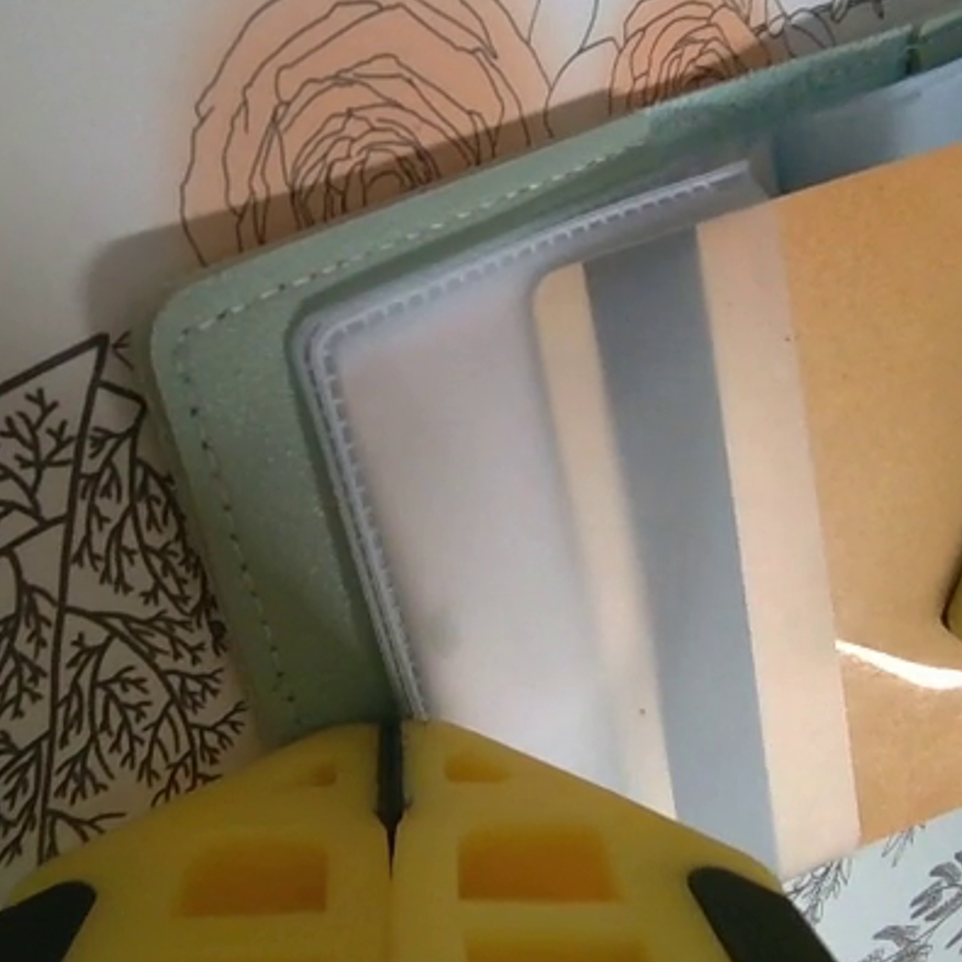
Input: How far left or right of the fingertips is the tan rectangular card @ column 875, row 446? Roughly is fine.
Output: Just about 5 centimeters right.
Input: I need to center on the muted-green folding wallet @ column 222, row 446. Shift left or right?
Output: That's left.
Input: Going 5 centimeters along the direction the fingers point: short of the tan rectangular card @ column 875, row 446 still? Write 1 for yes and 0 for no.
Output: 0
